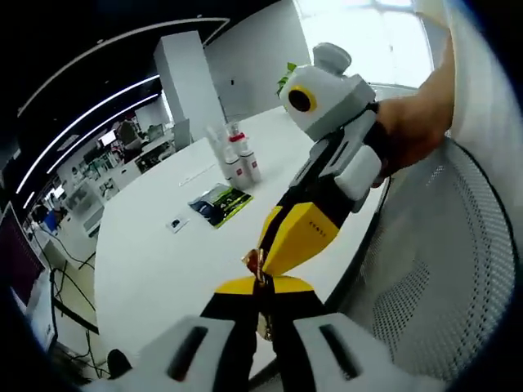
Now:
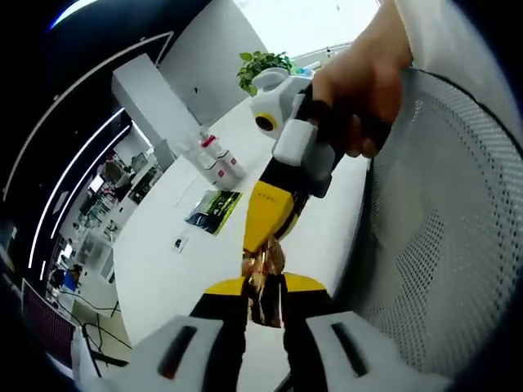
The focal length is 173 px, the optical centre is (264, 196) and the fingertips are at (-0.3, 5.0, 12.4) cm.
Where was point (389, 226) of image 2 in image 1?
[378, 267]
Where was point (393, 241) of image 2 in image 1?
[377, 281]
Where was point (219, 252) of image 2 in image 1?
[216, 246]
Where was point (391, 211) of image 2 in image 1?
[385, 254]
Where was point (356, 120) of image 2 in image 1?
[385, 163]
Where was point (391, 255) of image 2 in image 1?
[372, 293]
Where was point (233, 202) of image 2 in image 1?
[242, 203]
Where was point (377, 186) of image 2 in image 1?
[379, 228]
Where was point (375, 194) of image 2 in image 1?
[376, 235]
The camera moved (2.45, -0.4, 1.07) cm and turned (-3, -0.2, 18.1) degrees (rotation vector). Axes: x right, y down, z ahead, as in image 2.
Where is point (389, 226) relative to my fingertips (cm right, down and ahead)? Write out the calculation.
Match in image 1: (378, 267)
Lens distortion: too large to triangulate
Depth by eye ≈ 17.1 cm
Right of the camera ≈ 15.5 cm
Down from the camera ≈ 3.8 cm
From the fingertips = (right, down, depth) − fingertips = (15.5, 3.8, 17.1) − (-0.3, 5.0, 12.4) = (15.8, -1.2, 4.7) cm
Would closing now pinch that exact spot? no
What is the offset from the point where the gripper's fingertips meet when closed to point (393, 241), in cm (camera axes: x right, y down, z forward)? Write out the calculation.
Match in image 1: (377, 281)
Lens distortion: too large to triangulate
Depth by eye ≈ 15.6 cm
Right of the camera ≈ 15.2 cm
Down from the camera ≈ 5.3 cm
From the fingertips = (right, down, depth) − fingertips = (15.2, 5.3, 15.6) − (-0.3, 5.0, 12.4) = (15.5, 0.3, 3.2) cm
Would closing now pinch that exact spot? no
